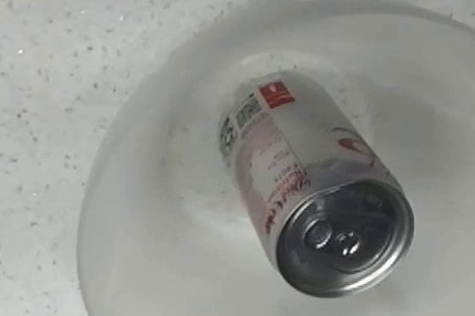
the can width estimate (centimetres) = 5
distance from camera to the can (centimetres) = 29
